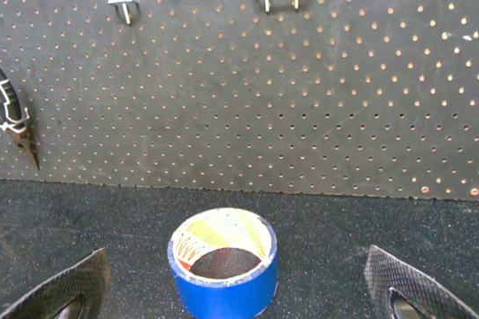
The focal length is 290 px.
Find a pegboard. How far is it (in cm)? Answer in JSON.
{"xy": [346, 97], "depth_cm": 31.0}
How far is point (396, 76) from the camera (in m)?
0.293
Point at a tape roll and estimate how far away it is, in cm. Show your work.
Position in the image: (222, 293)
Edges: (169, 263), (277, 263)
Size in pixels = 277 - 169 = 108 px
Actual size ~ 8.5 cm
Distance = focal length * actual size / size in pixels = 290 * 8.5 / 108 = 22.8 cm
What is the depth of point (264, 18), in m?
0.293
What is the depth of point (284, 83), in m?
0.317
